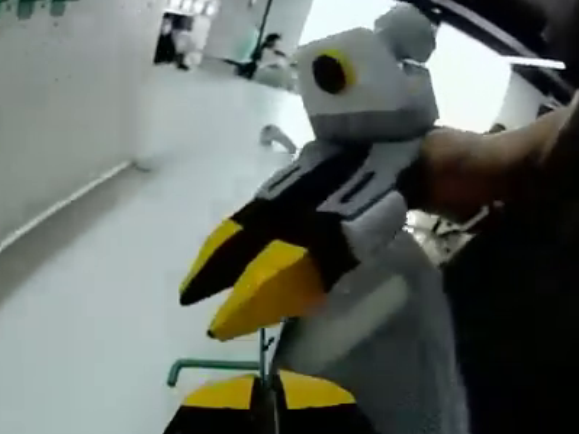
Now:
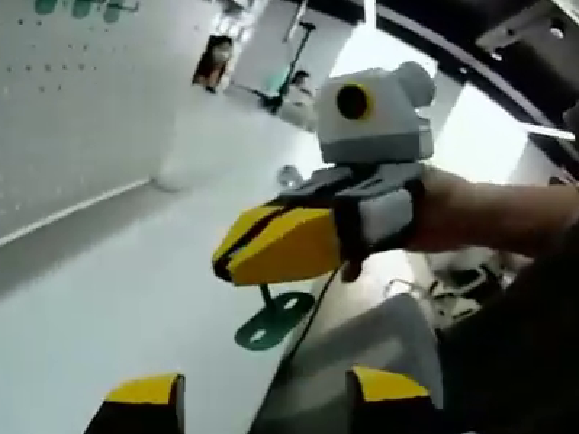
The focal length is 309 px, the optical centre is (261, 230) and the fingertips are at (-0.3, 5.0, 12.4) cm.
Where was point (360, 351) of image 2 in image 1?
[366, 297]
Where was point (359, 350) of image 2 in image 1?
[365, 296]
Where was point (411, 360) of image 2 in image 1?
[416, 297]
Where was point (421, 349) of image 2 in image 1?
[426, 286]
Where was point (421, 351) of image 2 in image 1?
[425, 288]
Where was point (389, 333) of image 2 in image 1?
[392, 273]
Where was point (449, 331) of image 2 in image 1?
[454, 263]
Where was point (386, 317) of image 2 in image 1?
[387, 257]
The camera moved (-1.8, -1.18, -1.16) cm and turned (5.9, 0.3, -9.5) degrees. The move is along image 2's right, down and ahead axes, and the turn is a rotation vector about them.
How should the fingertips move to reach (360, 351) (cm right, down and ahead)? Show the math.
Match in image 1: (366, 297)
Lens distortion: too large to triangulate
Depth ≈ 31.1 cm
Right of the camera ≈ 10.9 cm
Down from the camera ≈ 13.5 cm
From the fingertips = (right, down, depth) − fingertips = (10.9, 13.5, 31.1) − (-0.3, 5.0, 12.4) = (11.2, 8.5, 18.7) cm
Is that point where the fingertips would close? no
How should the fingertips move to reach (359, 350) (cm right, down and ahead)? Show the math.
Match in image 1: (365, 296)
Lens distortion: too large to triangulate
Depth ≈ 31.3 cm
Right of the camera ≈ 10.8 cm
Down from the camera ≈ 13.4 cm
From the fingertips = (right, down, depth) − fingertips = (10.8, 13.4, 31.3) − (-0.3, 5.0, 12.4) = (11.1, 8.4, 18.9) cm
Is that point where the fingertips would close? no
